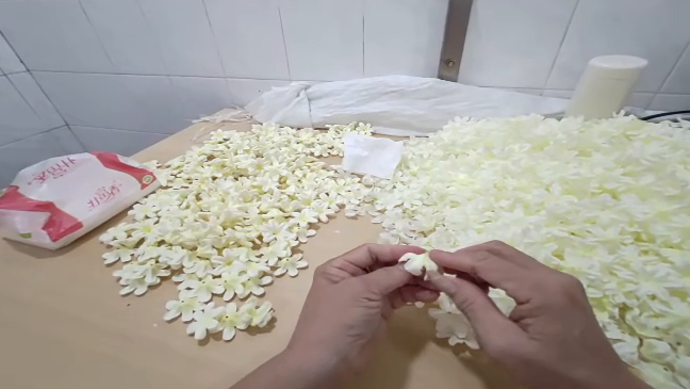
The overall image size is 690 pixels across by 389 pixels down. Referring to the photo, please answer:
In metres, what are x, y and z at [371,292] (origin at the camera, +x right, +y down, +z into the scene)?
(0.017, 0.078, 0.213)

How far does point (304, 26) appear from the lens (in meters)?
0.541

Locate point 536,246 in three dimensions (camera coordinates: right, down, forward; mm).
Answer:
(159, 55, 283)

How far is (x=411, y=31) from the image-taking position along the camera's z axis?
1.647 ft

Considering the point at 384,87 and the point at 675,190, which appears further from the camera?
the point at 384,87

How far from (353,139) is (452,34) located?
0.278 m

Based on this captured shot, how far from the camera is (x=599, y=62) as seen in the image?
1.320ft

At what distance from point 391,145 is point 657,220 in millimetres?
272

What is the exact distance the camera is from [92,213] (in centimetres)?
37.6

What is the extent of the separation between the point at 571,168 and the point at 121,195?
493 mm

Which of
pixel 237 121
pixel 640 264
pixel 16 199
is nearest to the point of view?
pixel 640 264

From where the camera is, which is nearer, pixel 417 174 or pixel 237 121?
pixel 417 174

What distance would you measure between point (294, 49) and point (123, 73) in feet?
1.508

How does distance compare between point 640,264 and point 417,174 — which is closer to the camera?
point 640,264

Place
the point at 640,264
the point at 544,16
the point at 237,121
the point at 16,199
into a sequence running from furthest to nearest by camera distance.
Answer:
the point at 237,121
the point at 544,16
the point at 16,199
the point at 640,264

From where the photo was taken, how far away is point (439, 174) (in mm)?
403

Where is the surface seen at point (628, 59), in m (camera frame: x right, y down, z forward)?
(0.354, -0.224, 0.397)

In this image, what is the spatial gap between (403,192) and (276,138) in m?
0.252

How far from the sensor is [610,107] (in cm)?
42.4

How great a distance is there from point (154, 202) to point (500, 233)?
1.263 ft

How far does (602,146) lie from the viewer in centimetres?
35.0

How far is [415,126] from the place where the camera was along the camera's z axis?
572 mm

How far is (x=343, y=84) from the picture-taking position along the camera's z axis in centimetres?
56.7
